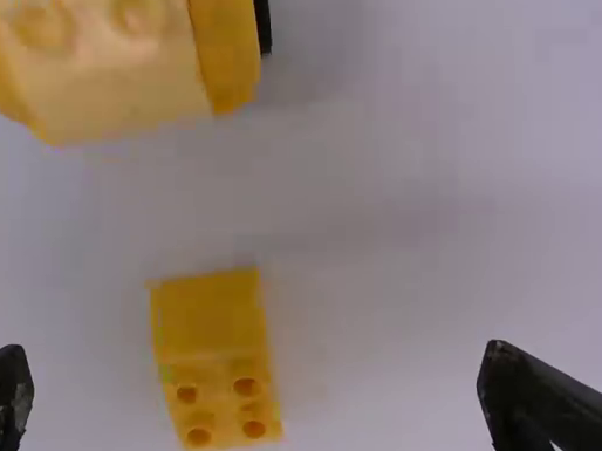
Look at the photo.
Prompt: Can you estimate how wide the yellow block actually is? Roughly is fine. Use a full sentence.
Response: To grasp the yellow block, the gripper must open about 30 millimetres.

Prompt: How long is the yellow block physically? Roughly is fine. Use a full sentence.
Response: The longest side of the yellow block is approximately 51 millimetres.

